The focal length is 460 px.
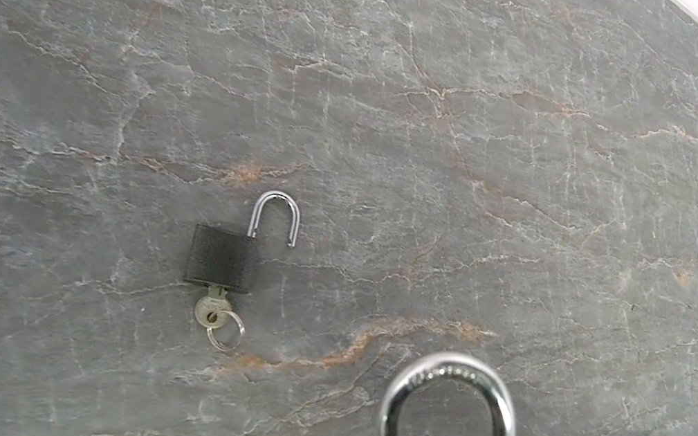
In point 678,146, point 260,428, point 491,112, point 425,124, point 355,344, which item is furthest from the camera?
point 678,146

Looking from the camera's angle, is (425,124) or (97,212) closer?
(97,212)

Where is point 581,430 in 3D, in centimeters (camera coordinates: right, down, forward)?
(17.0, 14.5, 30.5)

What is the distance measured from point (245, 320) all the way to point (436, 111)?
19.0 centimetres

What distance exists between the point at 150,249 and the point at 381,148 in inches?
5.83

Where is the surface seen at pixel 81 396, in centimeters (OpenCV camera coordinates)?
(-12.0, 7.8, 23.6)

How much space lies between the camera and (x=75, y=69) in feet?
0.914

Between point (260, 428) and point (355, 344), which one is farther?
point (355, 344)

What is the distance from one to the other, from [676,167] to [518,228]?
0.218m

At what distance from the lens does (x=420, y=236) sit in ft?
1.017

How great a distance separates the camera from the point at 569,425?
11.93 inches

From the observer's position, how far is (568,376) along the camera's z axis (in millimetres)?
314

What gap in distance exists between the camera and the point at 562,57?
0.403m

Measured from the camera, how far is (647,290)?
36.2cm

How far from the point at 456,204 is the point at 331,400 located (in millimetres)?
150

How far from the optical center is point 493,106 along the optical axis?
1.185 ft

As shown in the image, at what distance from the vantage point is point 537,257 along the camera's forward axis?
335 millimetres

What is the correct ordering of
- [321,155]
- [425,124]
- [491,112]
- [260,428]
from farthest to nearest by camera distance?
[491,112]
[425,124]
[321,155]
[260,428]

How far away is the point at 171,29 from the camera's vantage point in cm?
30.1

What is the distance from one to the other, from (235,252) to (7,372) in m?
0.105

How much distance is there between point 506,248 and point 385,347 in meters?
0.117

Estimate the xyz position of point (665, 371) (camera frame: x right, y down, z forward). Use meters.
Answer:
(0.267, 0.121, 0.344)

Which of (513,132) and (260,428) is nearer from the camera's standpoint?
(260,428)
